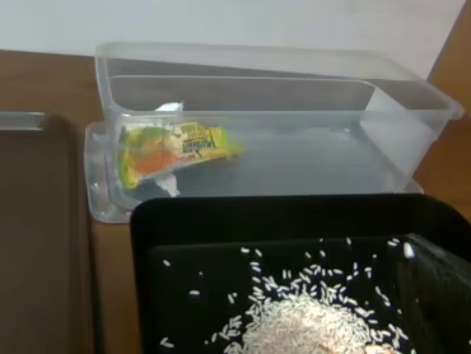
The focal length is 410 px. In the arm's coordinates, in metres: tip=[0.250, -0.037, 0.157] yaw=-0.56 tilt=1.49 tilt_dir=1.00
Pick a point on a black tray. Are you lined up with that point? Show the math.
Black tray: pixel (189, 232)
Where the gripper would land if lowered vertically: below the image
Gap right in the image: about 0.020 m
Gap up in the image: about 0.168 m
Image right, in the arm's axes = (cos(yaw), sin(yaw)) = (cos(-0.56), sin(-0.56)) = (0.847, -0.531)
Image up, in the arm's axes = (-sin(yaw), cos(yaw)) = (0.531, 0.847)
Move = gap right * image right + gap up * image up = 0.020 * (0.847, -0.531) + 0.168 * (0.531, 0.847) = (0.106, 0.132) m
Goal = tip + move = (0.250, -0.037) + (0.106, 0.132) = (0.356, 0.095) m
Distance to move = sqrt(0.106^2 + 0.132^2) = 0.169 m
Lined up (within 0.02 m)? 0.169 >= 0.02, so no
